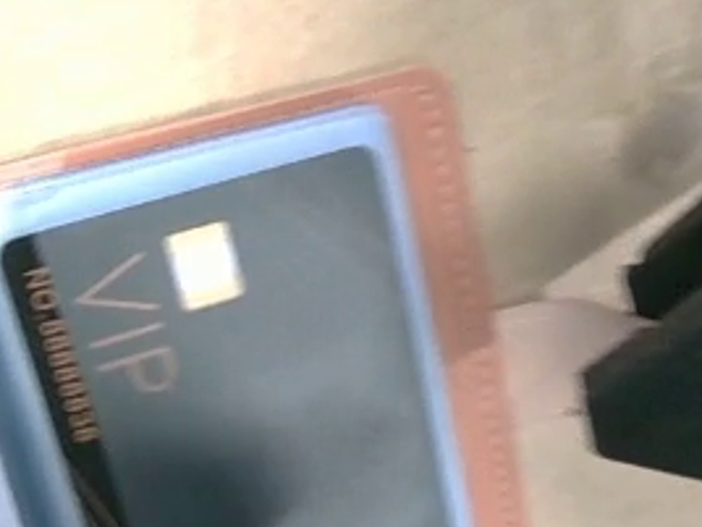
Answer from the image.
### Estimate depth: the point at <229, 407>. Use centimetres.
About 16.1 cm.

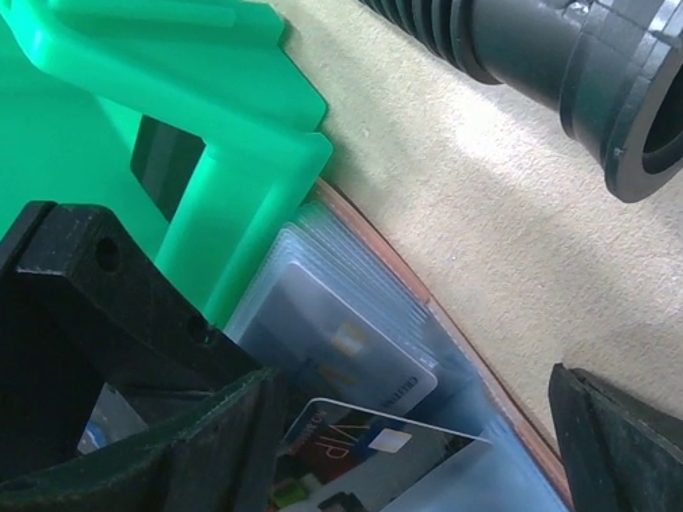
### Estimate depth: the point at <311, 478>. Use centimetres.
About 17.9 cm.

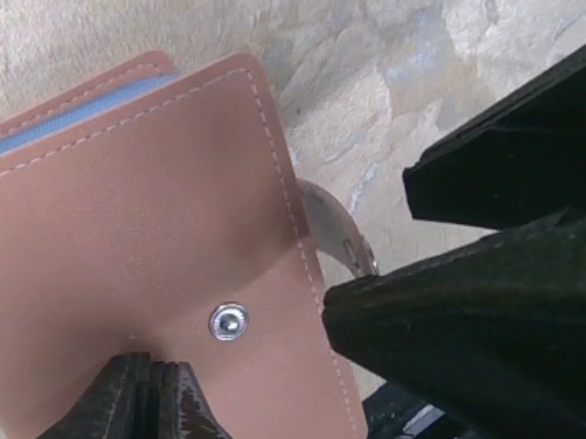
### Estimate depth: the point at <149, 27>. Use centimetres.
About 15.8 cm.

